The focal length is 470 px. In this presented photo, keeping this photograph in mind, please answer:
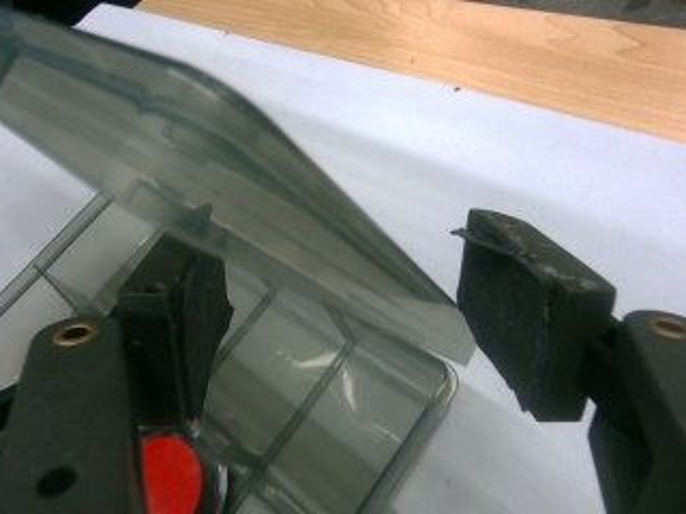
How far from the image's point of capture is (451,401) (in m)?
0.179

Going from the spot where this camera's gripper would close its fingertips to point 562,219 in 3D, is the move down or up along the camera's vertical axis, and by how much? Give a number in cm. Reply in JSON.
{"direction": "up", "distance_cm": 2.5}

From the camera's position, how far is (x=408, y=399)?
181mm

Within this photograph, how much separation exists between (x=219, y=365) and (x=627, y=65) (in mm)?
273

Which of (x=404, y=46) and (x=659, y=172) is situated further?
(x=404, y=46)

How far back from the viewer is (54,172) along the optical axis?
0.328m

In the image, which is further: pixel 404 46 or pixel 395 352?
pixel 404 46

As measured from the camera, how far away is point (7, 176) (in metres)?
0.342

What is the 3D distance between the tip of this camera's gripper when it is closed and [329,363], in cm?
9.2

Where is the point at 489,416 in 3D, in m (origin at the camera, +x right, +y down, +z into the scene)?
(0.053, 0.058, 0.173)

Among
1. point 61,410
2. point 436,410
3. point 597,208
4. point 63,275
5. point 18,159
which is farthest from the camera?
point 18,159

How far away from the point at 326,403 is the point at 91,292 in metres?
0.153

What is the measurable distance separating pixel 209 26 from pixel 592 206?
361mm

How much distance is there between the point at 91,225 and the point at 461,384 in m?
0.194

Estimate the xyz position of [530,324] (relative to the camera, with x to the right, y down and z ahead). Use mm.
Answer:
(32, 12, 82)

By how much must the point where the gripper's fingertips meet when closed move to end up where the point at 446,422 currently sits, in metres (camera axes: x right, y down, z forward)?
(0.038, 0.053, 0.063)

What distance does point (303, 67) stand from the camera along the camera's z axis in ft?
1.027

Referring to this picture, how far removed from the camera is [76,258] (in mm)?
232

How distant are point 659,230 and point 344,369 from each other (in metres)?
0.138

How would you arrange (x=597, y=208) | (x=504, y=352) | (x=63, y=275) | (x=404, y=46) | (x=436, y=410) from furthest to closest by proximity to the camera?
(x=404, y=46) → (x=63, y=275) → (x=597, y=208) → (x=436, y=410) → (x=504, y=352)

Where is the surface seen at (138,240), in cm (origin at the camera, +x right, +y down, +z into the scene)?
(-12.0, -0.9, 26.3)

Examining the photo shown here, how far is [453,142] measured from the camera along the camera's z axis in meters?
0.245

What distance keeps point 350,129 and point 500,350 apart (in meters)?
0.202

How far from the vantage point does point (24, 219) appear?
307 mm

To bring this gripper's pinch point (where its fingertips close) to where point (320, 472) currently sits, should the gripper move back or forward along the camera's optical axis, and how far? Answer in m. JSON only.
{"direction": "forward", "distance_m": 0.062}

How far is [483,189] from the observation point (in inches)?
8.87

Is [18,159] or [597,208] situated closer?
[597,208]
